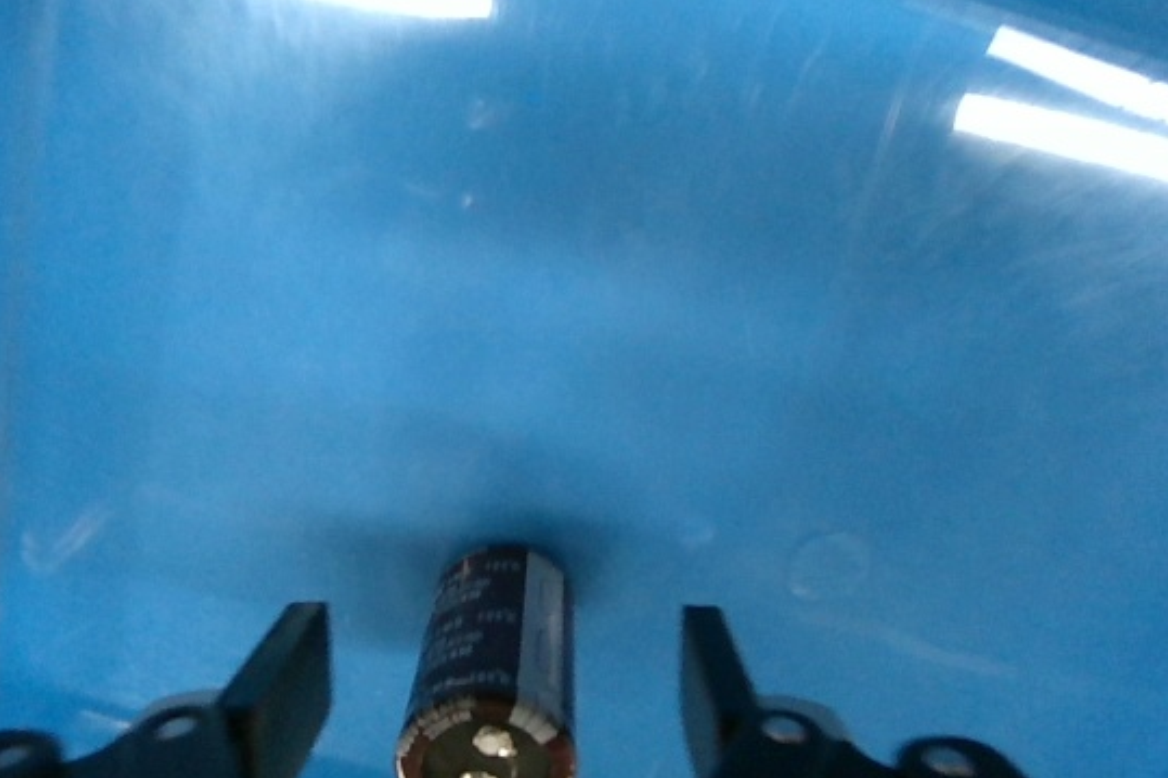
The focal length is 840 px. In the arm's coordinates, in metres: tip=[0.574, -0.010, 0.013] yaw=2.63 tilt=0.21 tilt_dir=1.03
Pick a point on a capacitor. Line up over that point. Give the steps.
Capacitor: at (484, 755)
Where the gripper would land: (502, 671)
Offset right in the image ≈ -0.001 m
Offset up in the image ≈ 0.006 m (as if seen from straight overhead; perspective puts the point's pixel below the landing spot)
Image right, in the arm's axes = (cos(yaw), sin(yaw)) = (cos(2.63), sin(2.63)) = (-0.872, 0.490)
Image up, in the arm's axes = (-sin(yaw), cos(yaw)) = (-0.490, -0.872)
Move = offset right × image right + offset up × image up = -0.001 × (-0.872, 0.490) + 0.006 × (-0.490, -0.872) = (-0.002, -0.006) m
Goal = tip + move = (0.574, -0.010) + (-0.002, -0.006) = (0.572, -0.016) m
Distance to move = √((-0.002)² + (-0.006)²) = 0.006 m
Already lined up (within 0.02 m)? 0.006 < 0.02, so yes
